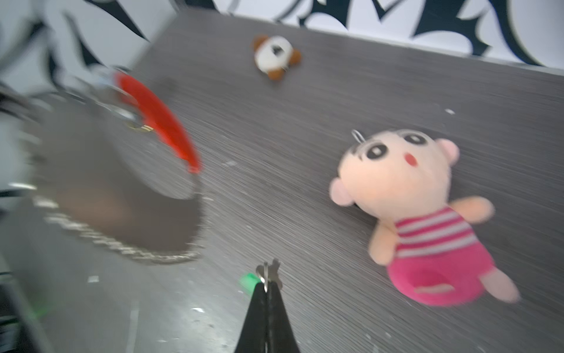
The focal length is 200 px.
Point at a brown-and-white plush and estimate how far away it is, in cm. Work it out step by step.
Position in the image: (277, 54)
Edge pixels: (259, 69), (286, 40)
Size in the image = sqrt((286 - 259)**2 + (69 - 40)**2) = 40 px
Physical size ~ 7.5 cm
Distance = focal length * physical size / size in the image = 200 * 7.5 / 40 = 37.5 cm
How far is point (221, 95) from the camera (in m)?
0.42
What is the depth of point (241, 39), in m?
0.48
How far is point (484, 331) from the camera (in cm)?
21.0
